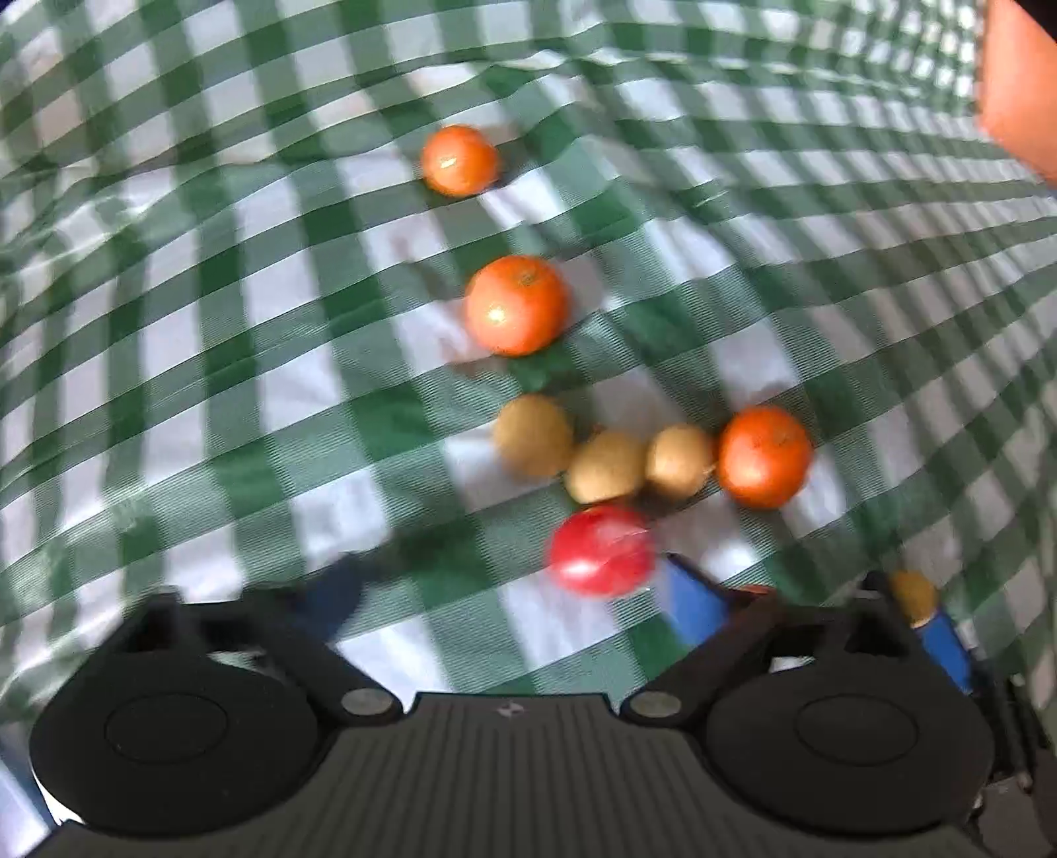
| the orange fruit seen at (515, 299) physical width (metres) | 0.038 |
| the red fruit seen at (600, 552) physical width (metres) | 0.033 |
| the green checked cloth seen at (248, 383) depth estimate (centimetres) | 18.0 |
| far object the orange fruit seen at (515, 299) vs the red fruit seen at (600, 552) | orange fruit |
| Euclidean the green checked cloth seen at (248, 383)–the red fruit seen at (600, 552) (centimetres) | 15.1 |
